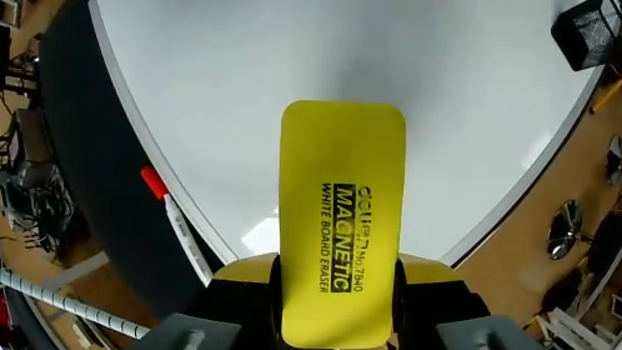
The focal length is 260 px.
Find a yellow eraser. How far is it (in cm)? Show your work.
Position in the image: (344, 149)
Edge pixels: (280, 225), (399, 225)
Size in the image = 399 − 280 = 119 px
Physical size ≈ 4.4 cm
Depth = focal length × physical size ÷ size in the image = 260 × 4.4 ÷ 119 = 9.6 cm
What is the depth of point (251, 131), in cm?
22.9
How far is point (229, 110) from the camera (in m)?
0.228
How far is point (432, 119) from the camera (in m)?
0.237
